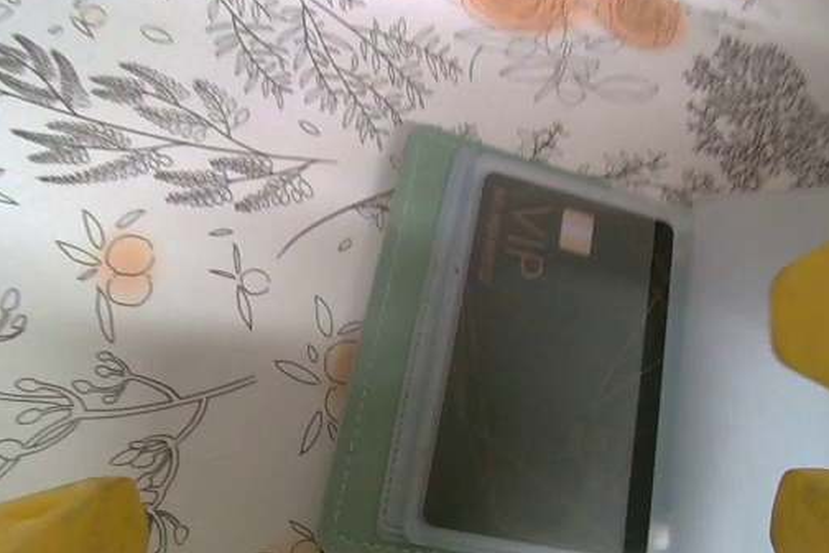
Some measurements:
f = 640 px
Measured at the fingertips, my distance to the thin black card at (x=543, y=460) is 6 centimeters.
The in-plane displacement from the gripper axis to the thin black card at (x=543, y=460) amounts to 2 centimeters right and 3 centimeters down.
